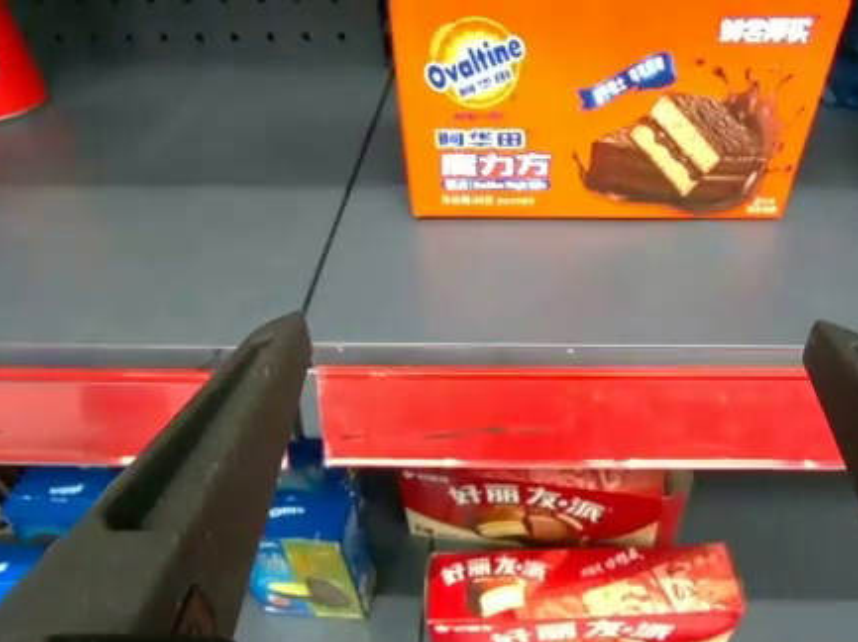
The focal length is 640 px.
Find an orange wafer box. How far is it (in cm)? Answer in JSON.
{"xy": [615, 106], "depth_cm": 26.8}
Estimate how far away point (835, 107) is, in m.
0.39
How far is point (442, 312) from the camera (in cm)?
25.6
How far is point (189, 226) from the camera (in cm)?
30.4
